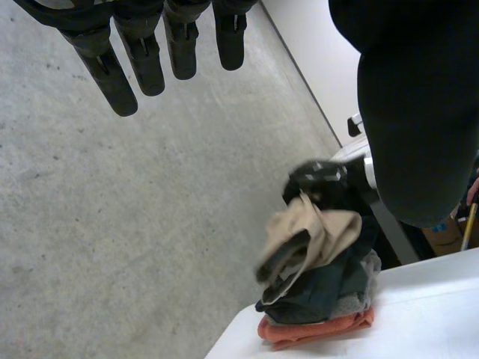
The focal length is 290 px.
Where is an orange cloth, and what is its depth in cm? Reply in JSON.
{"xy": [313, 330], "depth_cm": 53.7}
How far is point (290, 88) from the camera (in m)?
2.230
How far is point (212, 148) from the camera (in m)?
1.141
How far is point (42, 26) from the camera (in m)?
0.783
